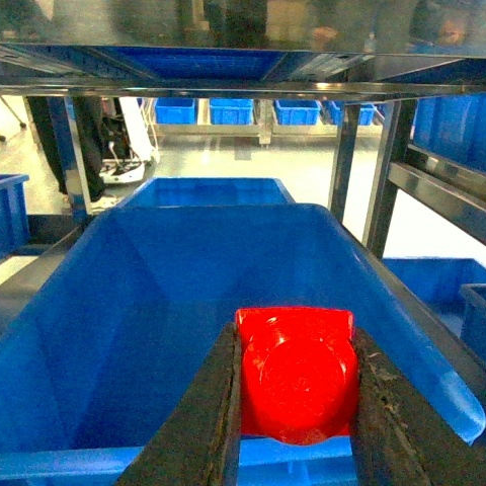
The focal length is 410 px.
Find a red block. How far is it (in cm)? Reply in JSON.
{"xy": [297, 378], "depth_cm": 8.3}
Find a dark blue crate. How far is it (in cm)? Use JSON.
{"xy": [127, 305], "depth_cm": 62.2}
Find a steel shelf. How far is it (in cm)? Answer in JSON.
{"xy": [389, 180], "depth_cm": 99.7}
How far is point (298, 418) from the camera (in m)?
0.083
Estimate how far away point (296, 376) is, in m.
0.083
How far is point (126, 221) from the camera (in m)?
0.610
